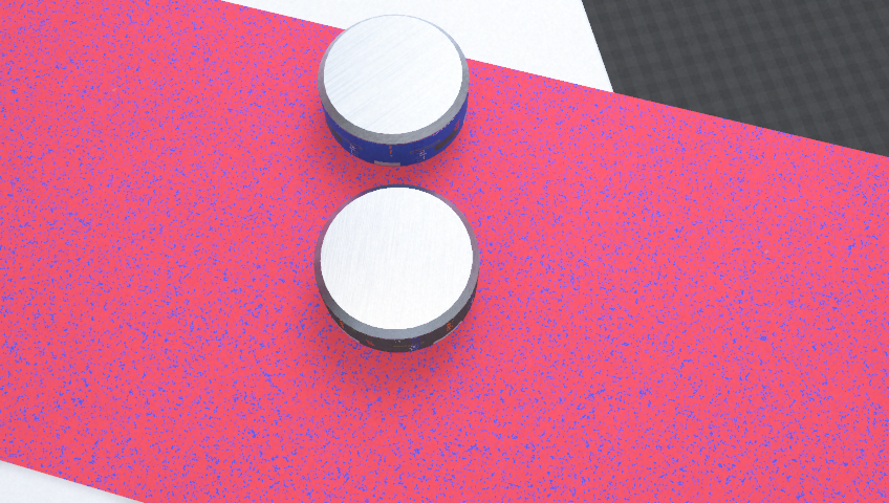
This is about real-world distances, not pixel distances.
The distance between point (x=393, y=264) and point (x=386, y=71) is 11 centimetres.
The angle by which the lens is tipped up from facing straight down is 21°.
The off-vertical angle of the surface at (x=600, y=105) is 90°.
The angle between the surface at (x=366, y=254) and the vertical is 90°.
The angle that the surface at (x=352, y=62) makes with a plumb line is 90°.
